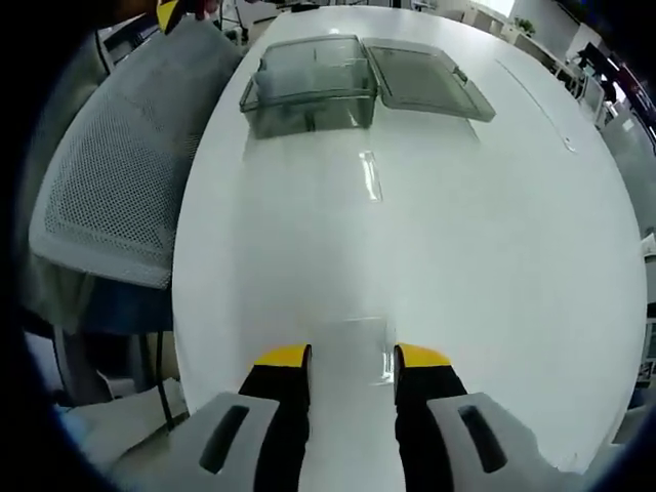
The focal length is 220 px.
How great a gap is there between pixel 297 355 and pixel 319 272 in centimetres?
6.5

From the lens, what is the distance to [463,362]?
5.00 inches

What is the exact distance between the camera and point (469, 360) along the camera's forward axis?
0.417 feet

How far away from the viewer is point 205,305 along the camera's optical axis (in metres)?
0.14

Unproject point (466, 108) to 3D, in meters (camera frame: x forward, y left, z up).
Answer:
(0.144, -0.111, 0.130)

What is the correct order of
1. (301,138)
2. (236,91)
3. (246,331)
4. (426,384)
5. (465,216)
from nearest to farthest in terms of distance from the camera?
1. (426,384)
2. (246,331)
3. (465,216)
4. (301,138)
5. (236,91)

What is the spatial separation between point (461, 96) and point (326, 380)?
299 millimetres

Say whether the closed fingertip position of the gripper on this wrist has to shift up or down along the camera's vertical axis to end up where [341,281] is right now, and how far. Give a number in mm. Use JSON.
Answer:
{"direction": "up", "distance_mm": 34}

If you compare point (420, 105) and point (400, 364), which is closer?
point (400, 364)

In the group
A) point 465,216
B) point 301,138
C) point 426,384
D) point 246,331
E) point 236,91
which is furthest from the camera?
point 236,91

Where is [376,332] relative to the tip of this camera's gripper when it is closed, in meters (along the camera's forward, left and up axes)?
(0.007, -0.009, 0.000)

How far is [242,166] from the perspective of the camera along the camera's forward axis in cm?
17.1

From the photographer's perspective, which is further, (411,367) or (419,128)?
(419,128)

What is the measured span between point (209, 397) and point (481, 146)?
34.9cm

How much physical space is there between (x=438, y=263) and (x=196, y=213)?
0.21 meters

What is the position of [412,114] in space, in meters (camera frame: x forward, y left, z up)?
(0.187, -0.070, 0.142)

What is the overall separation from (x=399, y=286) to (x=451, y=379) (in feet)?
0.26

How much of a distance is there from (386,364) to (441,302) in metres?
0.06

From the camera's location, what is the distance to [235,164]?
0.17 metres

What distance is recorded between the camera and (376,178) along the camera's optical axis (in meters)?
0.17

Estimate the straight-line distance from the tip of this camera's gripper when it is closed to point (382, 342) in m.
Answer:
0.02

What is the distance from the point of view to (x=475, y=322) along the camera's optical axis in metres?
0.14

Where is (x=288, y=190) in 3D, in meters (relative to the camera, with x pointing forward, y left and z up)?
(0.163, 0.045, 0.047)

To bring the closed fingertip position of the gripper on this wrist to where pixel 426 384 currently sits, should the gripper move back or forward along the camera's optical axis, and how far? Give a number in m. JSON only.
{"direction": "back", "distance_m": 0.060}

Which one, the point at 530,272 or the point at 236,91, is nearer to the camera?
the point at 530,272

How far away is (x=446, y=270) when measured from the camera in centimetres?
14.5

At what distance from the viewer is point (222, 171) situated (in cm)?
17.1
